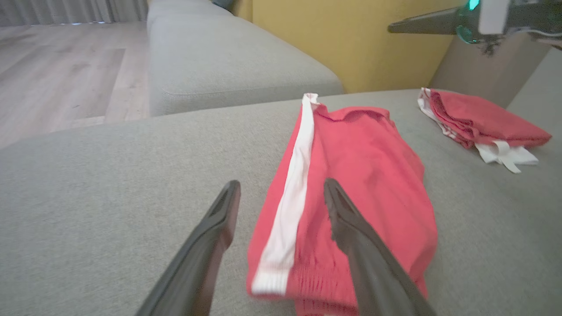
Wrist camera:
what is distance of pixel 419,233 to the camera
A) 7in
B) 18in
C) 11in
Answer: A
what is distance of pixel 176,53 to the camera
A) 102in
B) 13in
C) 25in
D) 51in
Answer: C
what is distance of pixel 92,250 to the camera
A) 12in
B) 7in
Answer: B
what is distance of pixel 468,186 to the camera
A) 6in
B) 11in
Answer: B
